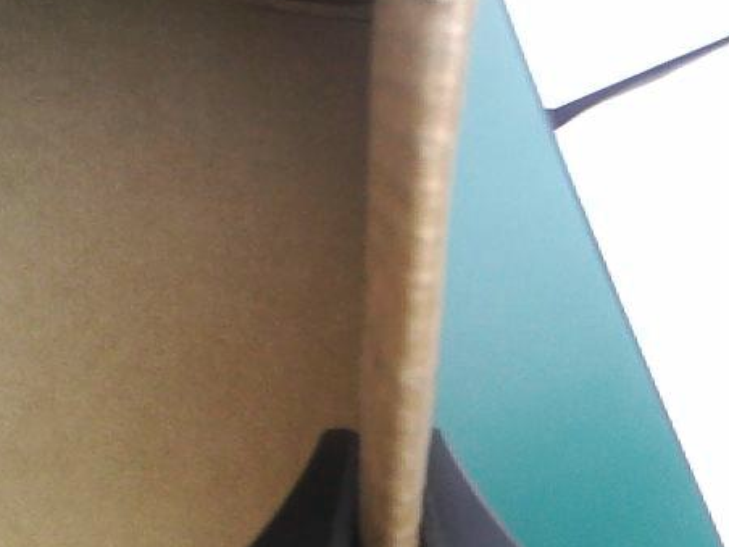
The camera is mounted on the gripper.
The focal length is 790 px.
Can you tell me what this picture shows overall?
This is a blurry close-up dominated by a flat brown, cardboard-like surface with a lighter upright edge. Beyond the edge is a smooth teal surface with a bright white area past it. Dark shapes that look like the gripper's fingers poke in at the bottom.
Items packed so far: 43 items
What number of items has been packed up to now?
So far, 43 items have been packed.
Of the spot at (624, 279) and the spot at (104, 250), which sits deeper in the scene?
the spot at (624, 279)
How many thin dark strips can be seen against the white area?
There is one thin dark strip against the white area.
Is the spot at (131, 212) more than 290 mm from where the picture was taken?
no
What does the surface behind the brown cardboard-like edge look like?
It is a smooth, plain blue-green surface with a slanted straight border.
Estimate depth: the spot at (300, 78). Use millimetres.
156 mm
